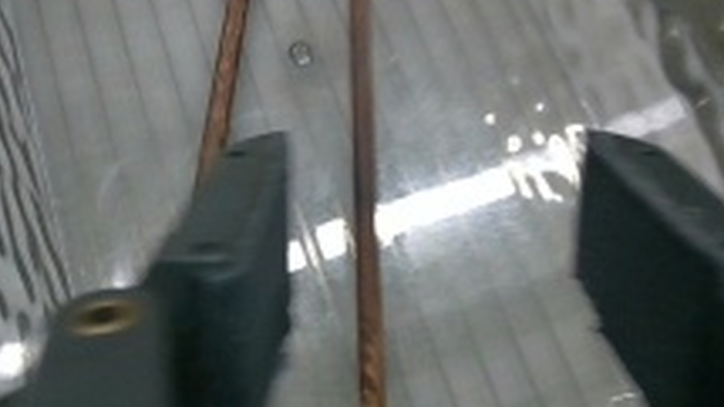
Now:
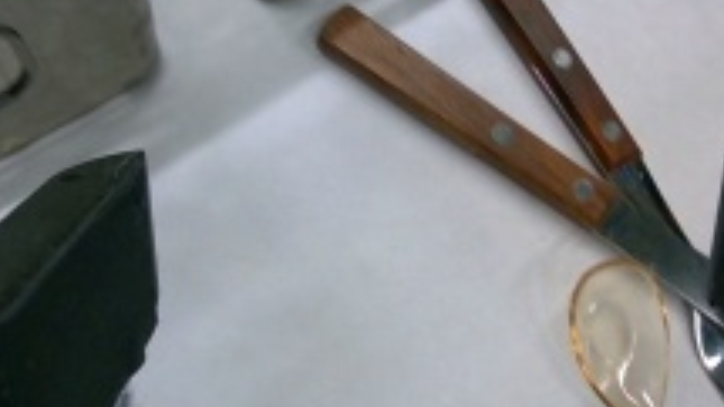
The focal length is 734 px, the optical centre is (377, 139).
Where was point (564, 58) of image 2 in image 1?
out of view
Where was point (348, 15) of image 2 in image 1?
out of view
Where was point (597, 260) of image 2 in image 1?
out of view
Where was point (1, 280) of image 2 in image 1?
on the gripper
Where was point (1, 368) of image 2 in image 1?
on the gripper
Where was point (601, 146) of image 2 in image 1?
out of view
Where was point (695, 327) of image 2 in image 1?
out of view
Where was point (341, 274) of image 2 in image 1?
out of view
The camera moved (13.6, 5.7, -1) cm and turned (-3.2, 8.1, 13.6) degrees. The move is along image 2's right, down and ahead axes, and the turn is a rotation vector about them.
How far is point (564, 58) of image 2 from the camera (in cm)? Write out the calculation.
Same point in image 1: out of view, so can't triangulate
Depth by eye: about 22.2 cm
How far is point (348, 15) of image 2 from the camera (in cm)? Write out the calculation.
Same point in image 1: out of view, so can't triangulate
Depth by eye: about 21.7 cm
